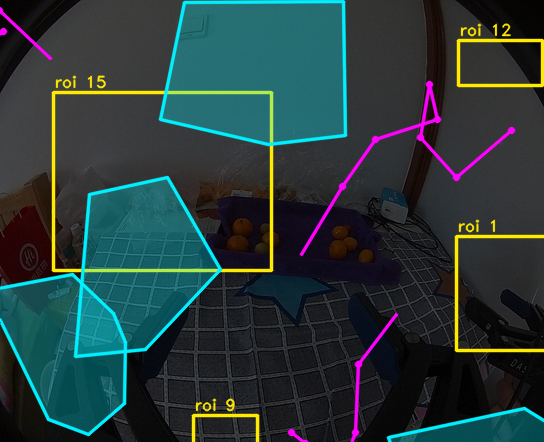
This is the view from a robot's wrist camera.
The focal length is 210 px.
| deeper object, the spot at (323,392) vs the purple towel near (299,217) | The purple towel near (299,217). |
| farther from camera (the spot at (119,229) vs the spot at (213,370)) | The spot at (119,229). |
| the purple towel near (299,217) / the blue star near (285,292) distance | 23.7 cm. |
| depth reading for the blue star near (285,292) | 32.8 cm. |
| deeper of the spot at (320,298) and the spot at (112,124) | The spot at (112,124). |
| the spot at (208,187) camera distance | 56.6 cm. |
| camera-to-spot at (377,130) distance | 56.8 cm. |
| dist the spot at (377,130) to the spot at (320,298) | 58.8 cm. |
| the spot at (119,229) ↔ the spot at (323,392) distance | 54.1 cm. |
